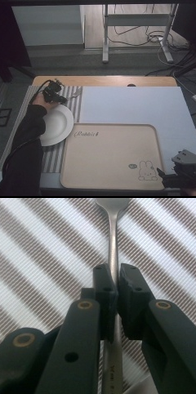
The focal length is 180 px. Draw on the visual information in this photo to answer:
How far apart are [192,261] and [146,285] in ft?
0.188

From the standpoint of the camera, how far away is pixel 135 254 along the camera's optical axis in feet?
0.393

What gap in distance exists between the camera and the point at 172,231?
4.83 inches

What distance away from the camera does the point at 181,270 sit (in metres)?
0.119

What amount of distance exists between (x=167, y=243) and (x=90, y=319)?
8.5cm

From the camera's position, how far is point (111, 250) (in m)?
0.117

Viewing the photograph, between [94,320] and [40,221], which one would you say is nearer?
[94,320]

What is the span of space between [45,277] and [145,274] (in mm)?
67

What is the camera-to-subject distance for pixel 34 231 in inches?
4.76

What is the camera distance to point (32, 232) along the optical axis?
0.396 feet

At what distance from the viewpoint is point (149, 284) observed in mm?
117

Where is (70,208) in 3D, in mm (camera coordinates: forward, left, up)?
(123, 19, 61)

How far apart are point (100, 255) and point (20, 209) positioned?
0.064 metres

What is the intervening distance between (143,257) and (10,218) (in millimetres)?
95

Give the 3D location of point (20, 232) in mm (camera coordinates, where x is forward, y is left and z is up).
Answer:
(121, 52, 43)

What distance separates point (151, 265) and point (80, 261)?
4.8 centimetres

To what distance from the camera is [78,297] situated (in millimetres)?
115

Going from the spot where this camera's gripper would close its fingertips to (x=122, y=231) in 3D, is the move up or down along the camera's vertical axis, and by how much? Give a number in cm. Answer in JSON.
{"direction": "up", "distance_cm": 4.0}

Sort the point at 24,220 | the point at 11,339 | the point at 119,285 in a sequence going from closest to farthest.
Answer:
the point at 11,339 → the point at 119,285 → the point at 24,220

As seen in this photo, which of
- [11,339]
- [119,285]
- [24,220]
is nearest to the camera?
[11,339]

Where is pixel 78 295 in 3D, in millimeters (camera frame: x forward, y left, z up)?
(116, 12, 0)

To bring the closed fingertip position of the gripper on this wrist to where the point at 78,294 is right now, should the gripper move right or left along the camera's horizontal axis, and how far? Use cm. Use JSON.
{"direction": "left", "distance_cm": 2.0}

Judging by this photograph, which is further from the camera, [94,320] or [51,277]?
[51,277]

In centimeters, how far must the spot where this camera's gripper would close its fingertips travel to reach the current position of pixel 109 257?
2.2

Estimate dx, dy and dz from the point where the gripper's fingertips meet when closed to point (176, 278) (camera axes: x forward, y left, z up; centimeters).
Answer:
(1.1, -4.6, 0.7)

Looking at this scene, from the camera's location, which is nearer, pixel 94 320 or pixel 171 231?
pixel 94 320

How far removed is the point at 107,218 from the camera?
123 mm
